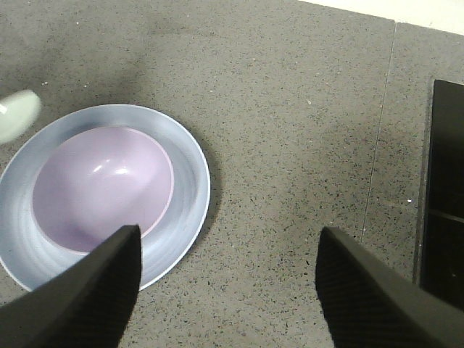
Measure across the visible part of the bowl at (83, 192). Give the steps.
Actual size ~ 13.1 cm
Edge pixels: (32, 207), (171, 167)
Size in pixels = sqrt((171 - 32)**2 + (207 - 167)**2) = 145 px
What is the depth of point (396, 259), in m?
0.366
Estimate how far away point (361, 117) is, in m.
0.457
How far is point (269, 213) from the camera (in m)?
0.390
